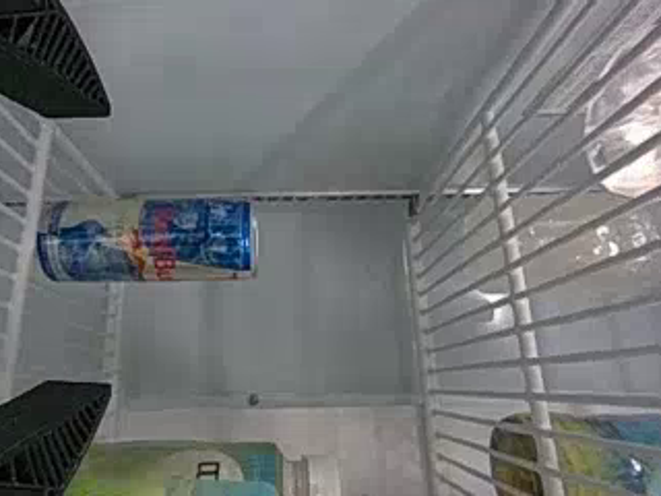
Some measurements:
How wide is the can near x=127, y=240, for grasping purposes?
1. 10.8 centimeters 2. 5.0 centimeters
2. 5.0 centimeters
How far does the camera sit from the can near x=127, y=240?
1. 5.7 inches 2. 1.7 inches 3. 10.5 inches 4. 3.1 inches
3. 10.5 inches
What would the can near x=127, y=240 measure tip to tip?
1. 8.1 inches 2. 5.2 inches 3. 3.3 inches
2. 5.2 inches
